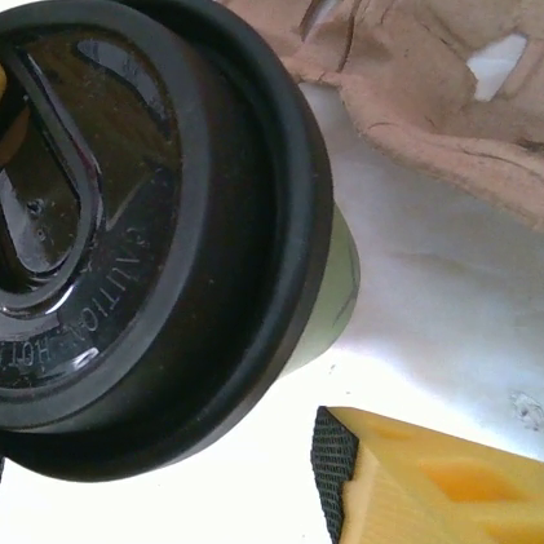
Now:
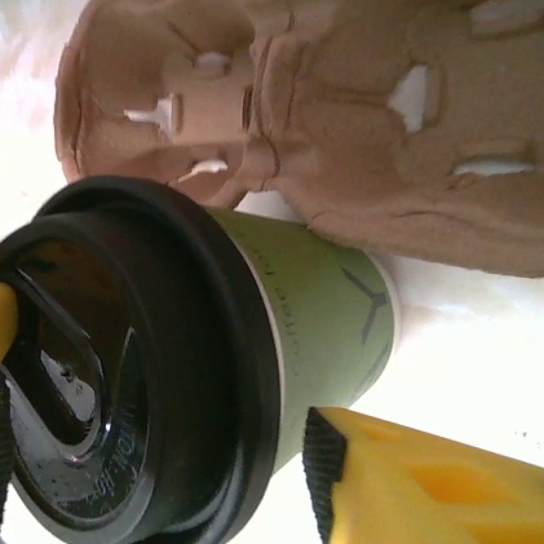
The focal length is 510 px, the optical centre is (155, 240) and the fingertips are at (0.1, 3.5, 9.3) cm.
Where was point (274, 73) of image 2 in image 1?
out of view
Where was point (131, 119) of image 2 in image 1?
out of view
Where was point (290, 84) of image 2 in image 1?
out of view
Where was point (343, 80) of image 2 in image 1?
[448, 9]
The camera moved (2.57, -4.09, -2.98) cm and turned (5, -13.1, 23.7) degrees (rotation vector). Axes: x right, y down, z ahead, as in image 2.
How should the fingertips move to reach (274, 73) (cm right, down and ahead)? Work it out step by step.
Same point in image 1: out of view, so can't triangulate
Depth ≈ 15.8 cm
Right of the camera = (x - centre x) · depth / focal length = (274 - 155) · 15.8 / 510 = 3.7 cm
Down from the camera = (y - centre y) · depth / focal length = (73 - 240) · 15.8 / 510 = -5.2 cm
Offset = (right, down, depth) - fingertips = (3.7, -5.2, 15.8) - (0.1, 3.5, 9.3) = (3.6, -8.7, 6.5) cm
Would closing now pinch that exact spot? no
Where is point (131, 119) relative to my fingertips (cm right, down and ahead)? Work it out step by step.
Same point in image 1: out of view, so can't triangulate
Depth ≈ 24.5 cm
Right of the camera = (x - centre x) · depth / focal length = (131 - 155) · 24.5 / 510 = -1.2 cm
Down from the camera = (y - centre y) · depth / focal length = (119 - 240) · 24.5 / 510 = -5.8 cm
Offset = (right, down, depth) - fingertips = (-1.2, -5.8, 24.5) - (0.1, 3.5, 9.3) = (-1.3, -9.3, 15.2) cm
Would closing now pinch that exact spot? no
